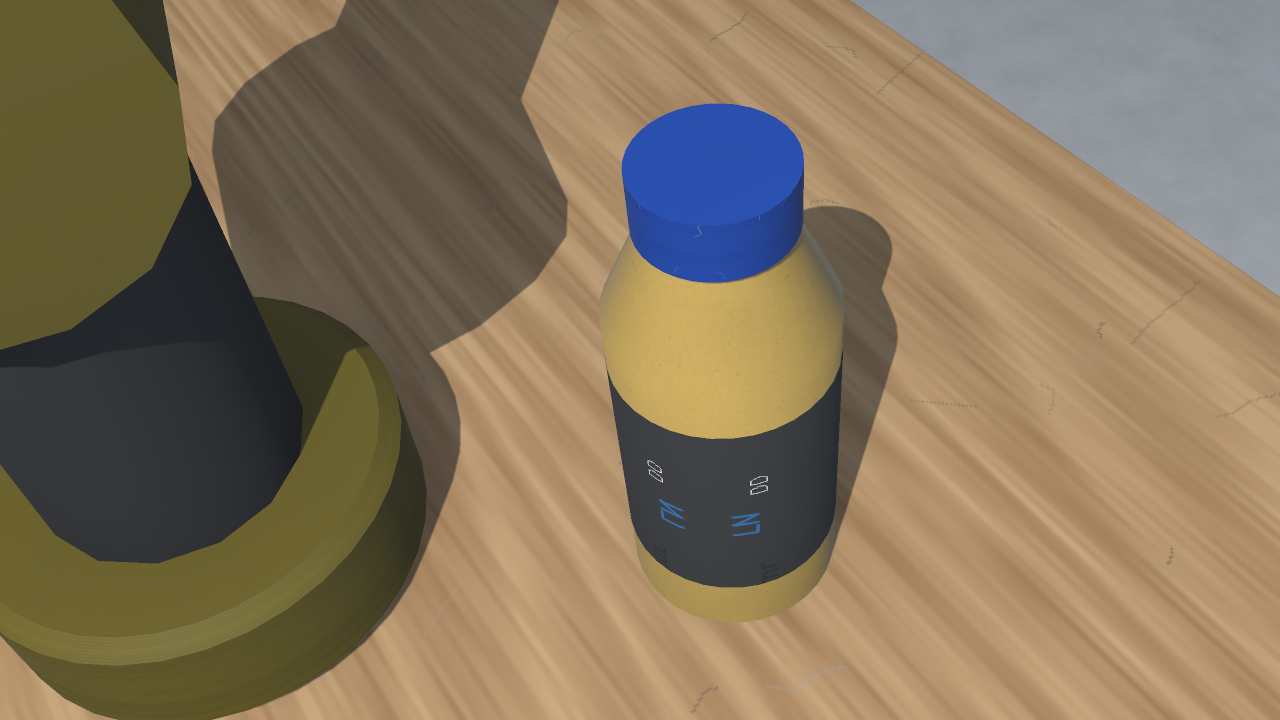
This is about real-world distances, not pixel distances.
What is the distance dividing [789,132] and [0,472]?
0.620 feet

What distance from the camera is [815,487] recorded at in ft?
0.860

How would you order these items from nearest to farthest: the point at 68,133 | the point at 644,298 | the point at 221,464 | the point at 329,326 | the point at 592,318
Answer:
the point at 68,133, the point at 644,298, the point at 221,464, the point at 329,326, the point at 592,318

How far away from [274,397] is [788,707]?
124 mm

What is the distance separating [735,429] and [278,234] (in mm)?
196

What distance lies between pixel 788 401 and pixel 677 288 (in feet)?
0.100

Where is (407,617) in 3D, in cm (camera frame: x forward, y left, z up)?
(29.7, 5.2, -5.8)

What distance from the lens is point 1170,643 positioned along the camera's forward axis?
0.277 metres

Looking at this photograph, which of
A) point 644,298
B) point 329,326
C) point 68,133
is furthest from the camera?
point 329,326

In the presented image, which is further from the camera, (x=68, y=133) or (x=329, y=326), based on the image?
(x=329, y=326)

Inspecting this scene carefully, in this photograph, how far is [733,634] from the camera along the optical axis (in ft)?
0.942

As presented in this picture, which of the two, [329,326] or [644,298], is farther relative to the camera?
[329,326]

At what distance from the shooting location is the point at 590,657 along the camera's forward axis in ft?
0.940

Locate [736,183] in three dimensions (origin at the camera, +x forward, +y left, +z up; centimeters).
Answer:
(21.3, -1.6, 2.9)

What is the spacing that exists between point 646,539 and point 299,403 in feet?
0.269

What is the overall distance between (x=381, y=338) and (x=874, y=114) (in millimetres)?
160

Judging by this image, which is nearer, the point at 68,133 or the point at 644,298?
the point at 68,133

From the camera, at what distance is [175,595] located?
0.264 metres

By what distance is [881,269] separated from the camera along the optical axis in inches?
13.89

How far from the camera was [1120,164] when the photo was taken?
151.2 centimetres

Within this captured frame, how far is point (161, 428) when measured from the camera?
0.244 meters

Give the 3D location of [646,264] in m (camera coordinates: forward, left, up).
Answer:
(0.225, -0.001, 0.016)

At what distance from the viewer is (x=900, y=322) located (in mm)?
340
